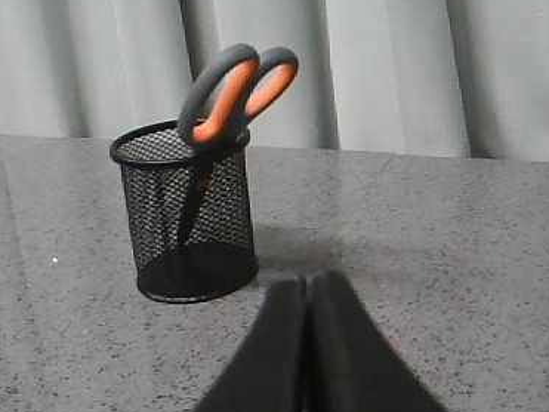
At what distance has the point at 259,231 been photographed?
553 millimetres

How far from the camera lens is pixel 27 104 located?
33.24 inches

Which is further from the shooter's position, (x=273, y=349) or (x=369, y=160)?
(x=369, y=160)

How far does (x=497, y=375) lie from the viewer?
369 mm

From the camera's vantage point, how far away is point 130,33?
2.438 feet

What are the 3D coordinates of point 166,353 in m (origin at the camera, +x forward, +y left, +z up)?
(0.417, 0.059, -0.081)

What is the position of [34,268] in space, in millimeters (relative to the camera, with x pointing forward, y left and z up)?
(532, 169, -43)

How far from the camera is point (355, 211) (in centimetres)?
57.0

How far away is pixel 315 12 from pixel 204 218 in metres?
0.32

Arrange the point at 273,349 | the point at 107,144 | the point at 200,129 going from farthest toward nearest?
the point at 107,144, the point at 200,129, the point at 273,349

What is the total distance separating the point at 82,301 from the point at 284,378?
419mm

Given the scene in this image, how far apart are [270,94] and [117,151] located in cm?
10.8

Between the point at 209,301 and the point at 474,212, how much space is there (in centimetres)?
21.7

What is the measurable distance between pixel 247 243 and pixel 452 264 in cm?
13.6

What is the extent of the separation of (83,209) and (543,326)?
38.5 cm

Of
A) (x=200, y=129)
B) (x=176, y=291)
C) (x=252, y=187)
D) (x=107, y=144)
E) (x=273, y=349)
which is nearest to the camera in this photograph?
(x=273, y=349)

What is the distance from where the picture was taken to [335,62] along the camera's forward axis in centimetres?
69.2

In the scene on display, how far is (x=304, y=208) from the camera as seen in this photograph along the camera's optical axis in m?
0.58

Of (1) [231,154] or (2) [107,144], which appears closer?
(1) [231,154]

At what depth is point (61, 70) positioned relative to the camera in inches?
32.57

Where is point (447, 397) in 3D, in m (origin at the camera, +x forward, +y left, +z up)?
(0.358, -0.084, -0.092)

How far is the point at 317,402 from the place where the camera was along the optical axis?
9.5cm

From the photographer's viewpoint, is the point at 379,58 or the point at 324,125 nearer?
the point at 379,58
